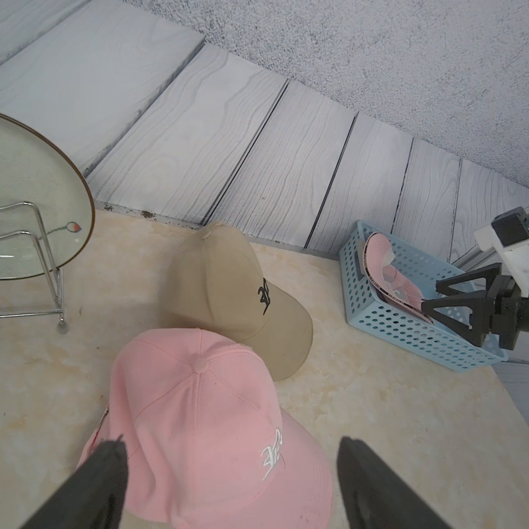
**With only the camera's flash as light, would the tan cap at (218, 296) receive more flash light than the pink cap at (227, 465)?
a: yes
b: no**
b: no

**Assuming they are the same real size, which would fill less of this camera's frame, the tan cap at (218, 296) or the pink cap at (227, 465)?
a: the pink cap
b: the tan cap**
b: the tan cap

